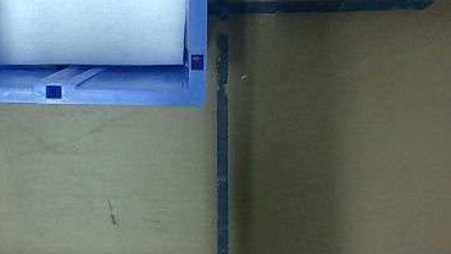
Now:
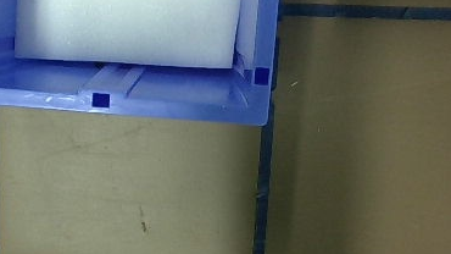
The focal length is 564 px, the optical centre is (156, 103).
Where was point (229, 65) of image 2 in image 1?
[180, 61]
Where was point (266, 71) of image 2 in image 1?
[201, 57]
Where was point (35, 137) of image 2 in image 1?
[6, 140]
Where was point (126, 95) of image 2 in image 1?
[77, 86]
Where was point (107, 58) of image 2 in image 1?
[67, 60]
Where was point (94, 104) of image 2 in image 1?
[48, 96]
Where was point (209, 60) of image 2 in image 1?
[160, 57]
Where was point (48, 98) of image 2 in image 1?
[5, 92]
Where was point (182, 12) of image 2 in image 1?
[133, 15]
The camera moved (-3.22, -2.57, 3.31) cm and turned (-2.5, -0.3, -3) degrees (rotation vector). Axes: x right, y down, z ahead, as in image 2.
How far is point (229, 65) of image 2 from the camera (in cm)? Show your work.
In image 1: (180, 61)
Lens distortion: small
Without the rotation = (180, 61) rotated by (2.5, 0.3, 3) degrees = (186, 38)
Disparity in x = 186 − 229 = -43 px
Pixels from centre = 186 − 156 = 30 px
Depth = (focal length × move right − pixels from centre × move ahead) / disparity = (564 × (-3.22) − 30 × 3.31) / (-43) = (-1816.08 − 99.3) / (-43) = -1915.38 / (-43) = 44.5 cm
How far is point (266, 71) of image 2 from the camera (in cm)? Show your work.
In image 1: (201, 57)
Lens distortion: small
Without the rotation = (201, 57) rotated by (2.5, 0.3, 3) degrees = (207, 35)
Disparity in x = 207 − 266 = -59 px
Pixels from centre = 207 − 156 = 51 px
Depth = (focal length × move right − pixels from centre × move ahead) / disparity = (564 × (-3.22) − 51 × 3.31) / (-59) = (-1816.08 − 168.81) / (-59) = -1984.89 / (-59) = 33.6 cm
